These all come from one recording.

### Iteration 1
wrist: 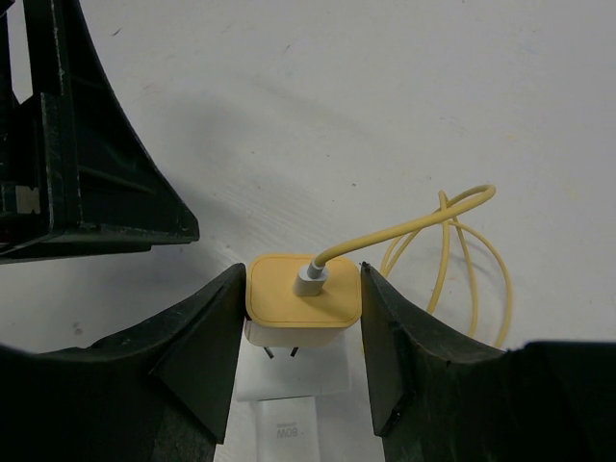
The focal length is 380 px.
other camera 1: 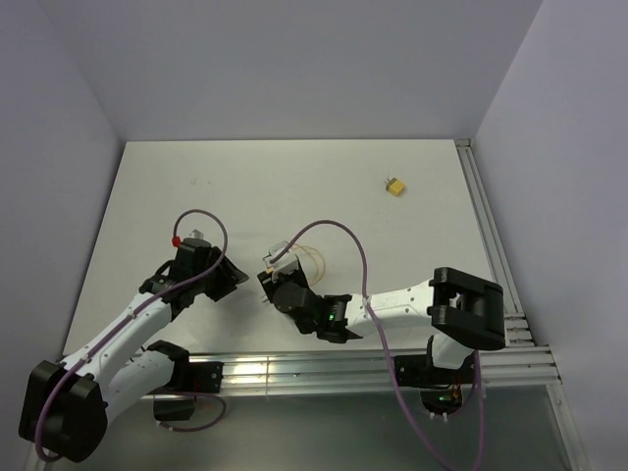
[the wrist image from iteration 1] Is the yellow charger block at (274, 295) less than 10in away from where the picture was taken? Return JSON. {"estimate": true}
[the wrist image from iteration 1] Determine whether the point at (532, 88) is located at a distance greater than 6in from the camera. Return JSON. {"estimate": true}

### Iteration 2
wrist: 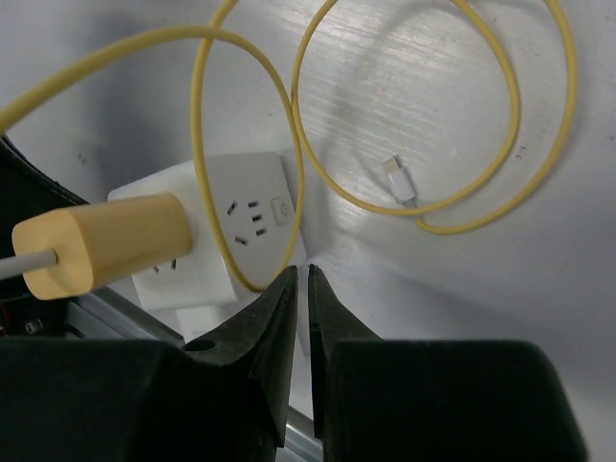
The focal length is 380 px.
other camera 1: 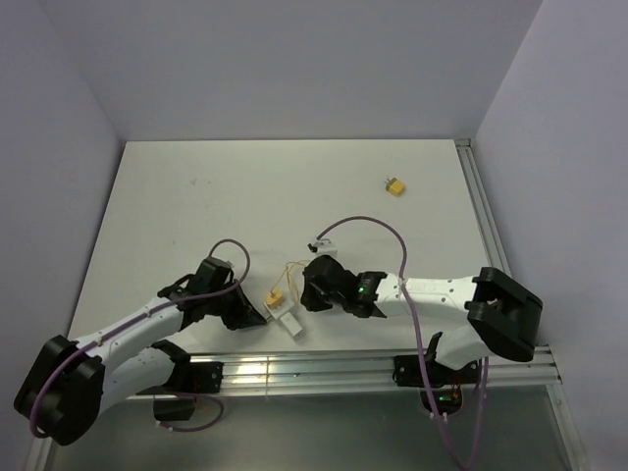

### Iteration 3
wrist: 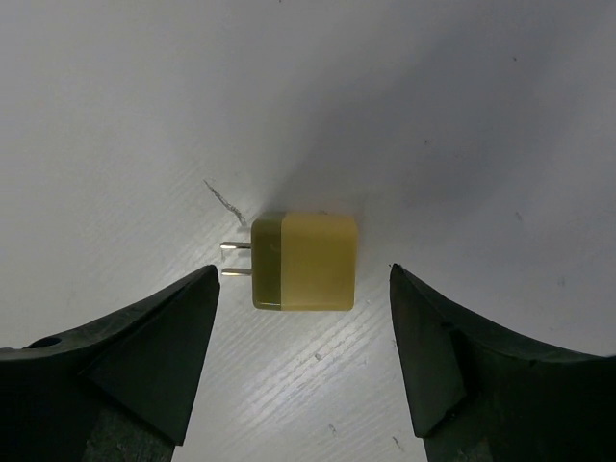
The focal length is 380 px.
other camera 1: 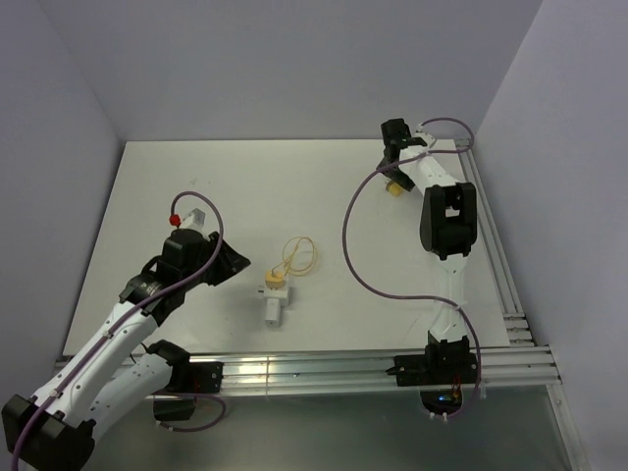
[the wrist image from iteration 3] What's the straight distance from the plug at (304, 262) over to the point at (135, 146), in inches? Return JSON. {"estimate_in": 3.8}
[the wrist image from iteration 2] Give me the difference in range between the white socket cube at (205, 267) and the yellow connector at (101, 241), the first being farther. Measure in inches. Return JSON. {"estimate_in": 1.2}
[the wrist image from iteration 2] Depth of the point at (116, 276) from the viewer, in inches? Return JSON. {"estimate_in": 4.9}
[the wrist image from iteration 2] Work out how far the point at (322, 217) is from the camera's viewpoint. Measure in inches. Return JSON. {"estimate_in": 7.5}
